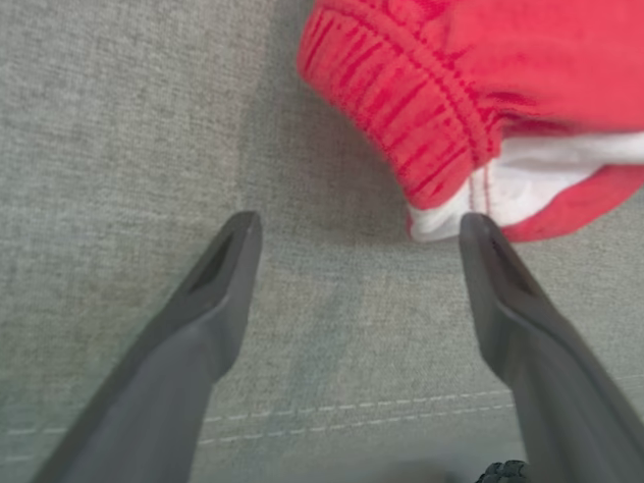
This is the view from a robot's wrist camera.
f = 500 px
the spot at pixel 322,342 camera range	0.134 m.
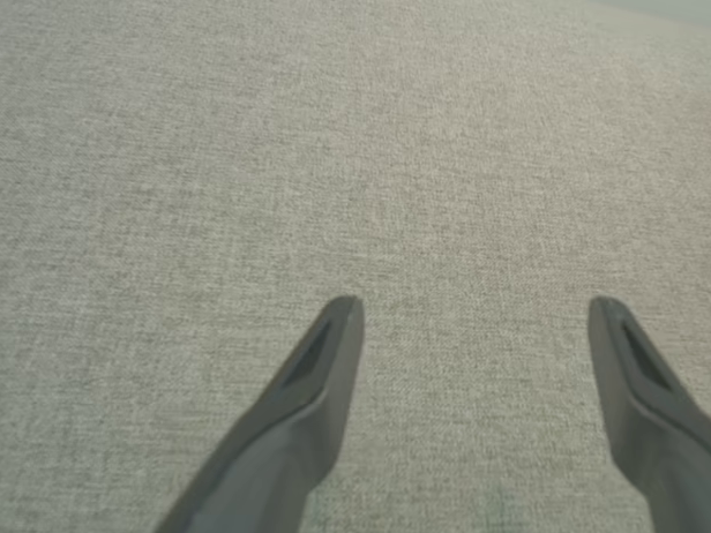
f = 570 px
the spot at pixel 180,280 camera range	0.168 m.
